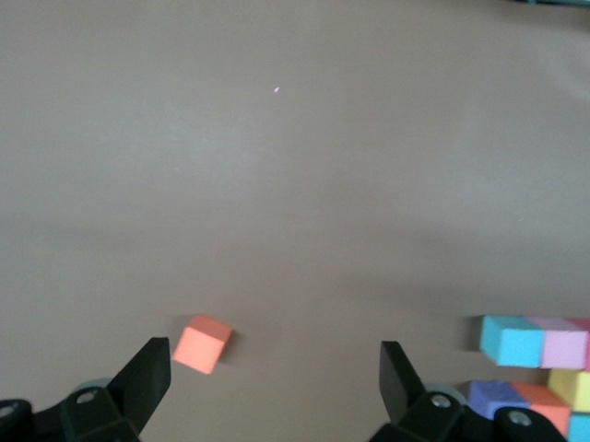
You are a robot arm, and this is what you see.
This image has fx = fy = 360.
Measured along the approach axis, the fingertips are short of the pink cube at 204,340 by 37.8 cm.
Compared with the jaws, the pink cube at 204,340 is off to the left.
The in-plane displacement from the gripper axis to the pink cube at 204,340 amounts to 13.6 cm left and 15.1 cm down.
